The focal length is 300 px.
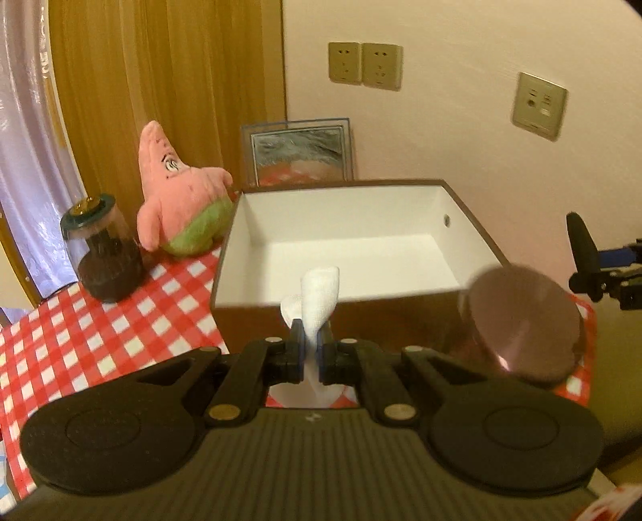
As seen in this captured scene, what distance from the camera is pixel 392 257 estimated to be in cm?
49.2

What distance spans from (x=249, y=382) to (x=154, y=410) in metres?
0.03

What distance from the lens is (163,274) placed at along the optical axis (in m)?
0.47

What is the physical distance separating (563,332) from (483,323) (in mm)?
67

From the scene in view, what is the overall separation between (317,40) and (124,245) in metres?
0.56

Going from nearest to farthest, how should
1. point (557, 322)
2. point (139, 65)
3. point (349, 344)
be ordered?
point (349, 344) → point (557, 322) → point (139, 65)

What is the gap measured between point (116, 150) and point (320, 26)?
480 mm

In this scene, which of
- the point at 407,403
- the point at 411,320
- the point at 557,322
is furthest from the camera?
the point at 411,320

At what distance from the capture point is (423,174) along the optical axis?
54.0 centimetres

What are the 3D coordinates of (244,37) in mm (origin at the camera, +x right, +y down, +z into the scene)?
(-146, -462, 504)

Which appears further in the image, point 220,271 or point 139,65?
point 139,65

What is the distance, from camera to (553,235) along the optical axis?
393mm

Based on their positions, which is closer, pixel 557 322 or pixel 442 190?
pixel 557 322

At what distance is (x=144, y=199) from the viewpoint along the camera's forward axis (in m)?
0.47

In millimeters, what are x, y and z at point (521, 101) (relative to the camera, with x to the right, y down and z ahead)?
(322, -236, 334)

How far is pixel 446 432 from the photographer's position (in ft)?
0.16

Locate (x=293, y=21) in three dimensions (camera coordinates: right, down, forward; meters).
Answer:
(-0.046, -0.532, 0.531)

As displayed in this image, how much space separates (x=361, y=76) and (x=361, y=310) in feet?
1.54

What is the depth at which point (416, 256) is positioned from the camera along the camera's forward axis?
1.616 ft

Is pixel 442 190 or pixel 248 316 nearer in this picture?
pixel 248 316

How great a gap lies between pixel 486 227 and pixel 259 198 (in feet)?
1.35

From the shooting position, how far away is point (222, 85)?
53.2cm

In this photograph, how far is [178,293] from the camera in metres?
0.44
